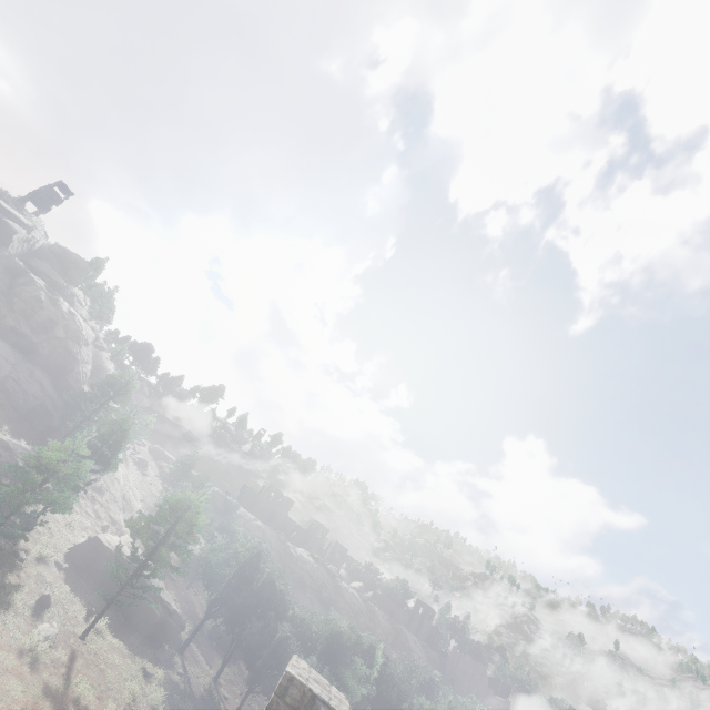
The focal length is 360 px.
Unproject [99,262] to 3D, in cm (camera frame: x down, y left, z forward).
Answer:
(-1874, 5173, 7181)

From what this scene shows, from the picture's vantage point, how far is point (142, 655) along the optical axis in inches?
1158

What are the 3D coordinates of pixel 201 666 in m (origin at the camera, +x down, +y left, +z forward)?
(33.06, 16.33, 37.72)

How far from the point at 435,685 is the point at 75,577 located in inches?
2719

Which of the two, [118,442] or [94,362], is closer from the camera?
[118,442]

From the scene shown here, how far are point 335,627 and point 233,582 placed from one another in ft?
39.9

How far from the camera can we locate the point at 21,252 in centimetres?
5334

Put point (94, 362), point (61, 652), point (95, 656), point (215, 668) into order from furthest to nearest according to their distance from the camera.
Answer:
point (94, 362), point (215, 668), point (95, 656), point (61, 652)

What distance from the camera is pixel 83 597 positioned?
28.5 metres

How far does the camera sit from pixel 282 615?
39438 millimetres

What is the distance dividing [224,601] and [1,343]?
123 ft

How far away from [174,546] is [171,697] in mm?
12405

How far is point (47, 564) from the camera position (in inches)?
1078

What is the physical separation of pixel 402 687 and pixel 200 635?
24776 mm

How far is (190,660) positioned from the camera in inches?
1437

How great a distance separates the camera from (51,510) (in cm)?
2138

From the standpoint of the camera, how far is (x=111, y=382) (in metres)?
44.1

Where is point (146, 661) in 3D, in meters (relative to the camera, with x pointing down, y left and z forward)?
(24.94, 16.91, 28.86)

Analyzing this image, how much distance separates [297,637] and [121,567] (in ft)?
73.9

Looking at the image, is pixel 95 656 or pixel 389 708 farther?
pixel 389 708

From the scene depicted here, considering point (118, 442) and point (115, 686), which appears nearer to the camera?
point (115, 686)

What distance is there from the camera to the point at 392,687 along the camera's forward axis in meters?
40.5

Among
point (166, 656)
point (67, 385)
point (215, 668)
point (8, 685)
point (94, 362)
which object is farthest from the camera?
point (94, 362)
